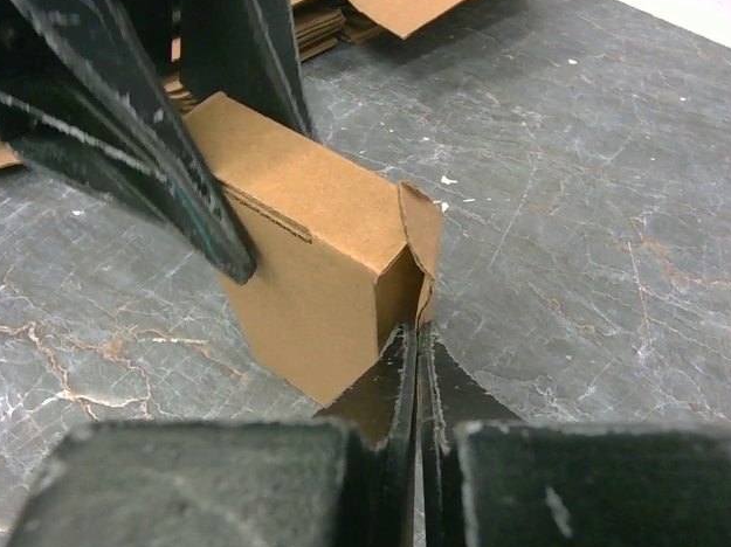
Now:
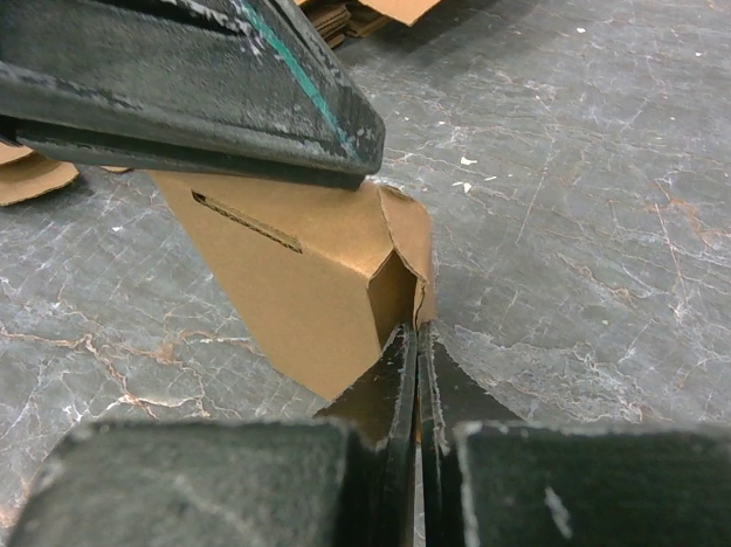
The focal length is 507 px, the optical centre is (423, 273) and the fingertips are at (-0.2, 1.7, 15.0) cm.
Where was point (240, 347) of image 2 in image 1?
[193, 350]
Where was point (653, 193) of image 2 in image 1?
[627, 231]
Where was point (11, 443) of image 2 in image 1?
out of view
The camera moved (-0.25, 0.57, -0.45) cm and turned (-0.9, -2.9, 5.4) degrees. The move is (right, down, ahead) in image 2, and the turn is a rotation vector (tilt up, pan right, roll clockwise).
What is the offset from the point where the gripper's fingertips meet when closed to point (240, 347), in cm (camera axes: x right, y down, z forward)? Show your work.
Match in image 1: (193, 350)
Lens distortion: small
With the camera's turn undone = (193, 350) rotated by (0.9, 2.9, -5.4) degrees = (231, 360)
Disparity in y = 360 − 347 = 13 px
Pixels from centre = 360 − 273 = 87 px
Depth = (focal length × move down − pixels from centre × move ahead) ÷ disparity = (507 × 0.57 − 87 × (-0.45)) ÷ 13 = (288.99 − (-39.15)) ÷ 13 = 328.14 ÷ 13 = 25.2 cm
Right of the camera = (x − centre x) × depth ÷ focal length = (240 − 423) × 25.2 ÷ 507 = -9.1 cm
Down from the camera = (y − centre y) × depth ÷ focal length = (347 − 273) × 25.2 ÷ 507 = 3.7 cm
From the fingertips = (right, down, depth) − fingertips = (-9.1, 3.7, 25.2) − (-0.2, 1.7, 15.0) = (-8.9, 2.0, 10.2) cm
Would closing now pinch that exact spot? no
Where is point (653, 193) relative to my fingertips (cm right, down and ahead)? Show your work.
Match in image 1: (627, 231)
Lens distortion: small
With the camera's turn undone = (627, 231) rotated by (0.9, 2.9, -5.4) degrees = (652, 201)
Disparity in y = 201 − 193 = 8 px, too small to triangulate
Depth ≈ 31.5 cm
Right of the camera = (x − centre x) × depth ÷ focal length = (653 − 423) × 31.5 ÷ 507 = 14.3 cm
Down from the camera = (y − centre y) × depth ÷ focal length = (193 − 273) × 31.5 ÷ 507 = -5.0 cm
From the fingertips = (right, down, depth) − fingertips = (14.3, -5.0, 31.5) − (-0.2, 1.7, 15.0) = (14.5, -6.7, 16.5) cm
Would closing now pinch that exact spot? no
